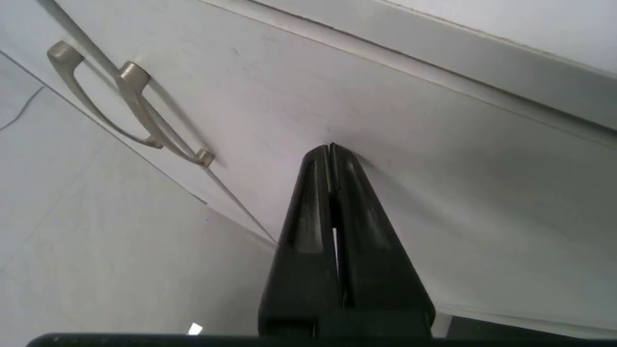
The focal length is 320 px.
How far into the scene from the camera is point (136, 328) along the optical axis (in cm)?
73.3

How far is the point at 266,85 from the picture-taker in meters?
0.180

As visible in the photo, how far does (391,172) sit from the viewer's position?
18.7 cm

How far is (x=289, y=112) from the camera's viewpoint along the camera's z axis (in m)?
0.195

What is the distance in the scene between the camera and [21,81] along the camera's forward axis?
1077mm

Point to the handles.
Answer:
(125, 91)

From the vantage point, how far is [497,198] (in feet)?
0.513

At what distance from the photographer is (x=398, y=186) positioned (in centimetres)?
19.5

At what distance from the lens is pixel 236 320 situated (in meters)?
0.709
